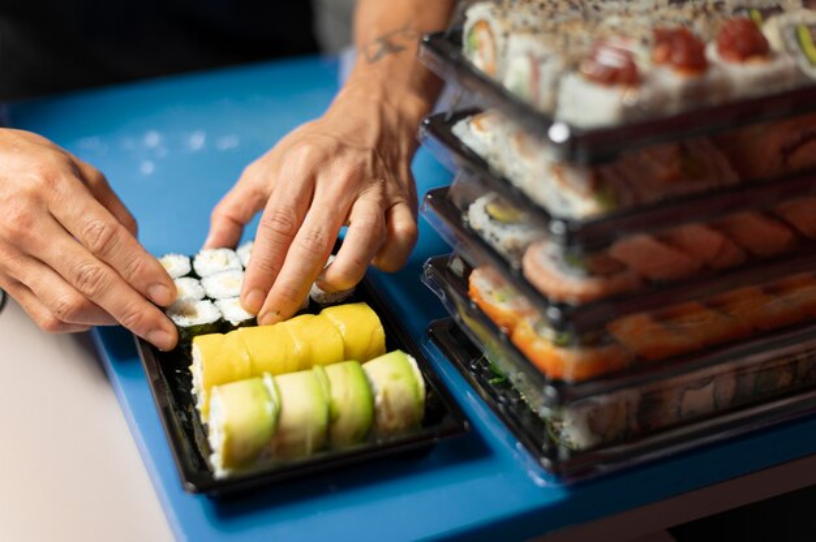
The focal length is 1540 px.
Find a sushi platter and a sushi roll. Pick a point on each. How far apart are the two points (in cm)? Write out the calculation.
Sushi platter: pixel (287, 385), depth ~ 79.2 cm
Sushi roll: pixel (567, 355), depth ~ 75.8 cm
Gap in the image plane ~ 14.1 cm
Depth gap = 79.2 - 75.8 = 3.4 cm
Straight-line distance = sqrt(gap in the image plane**2 + depth gap**2) = sqrt(14.1**2 + 3.4**2) = 14.5 cm
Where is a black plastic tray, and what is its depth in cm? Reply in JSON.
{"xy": [261, 474], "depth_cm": 77.5}
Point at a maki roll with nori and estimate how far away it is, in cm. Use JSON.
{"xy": [193, 318], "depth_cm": 89.3}
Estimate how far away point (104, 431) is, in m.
0.87
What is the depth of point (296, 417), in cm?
77.9
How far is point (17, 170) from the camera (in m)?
0.90
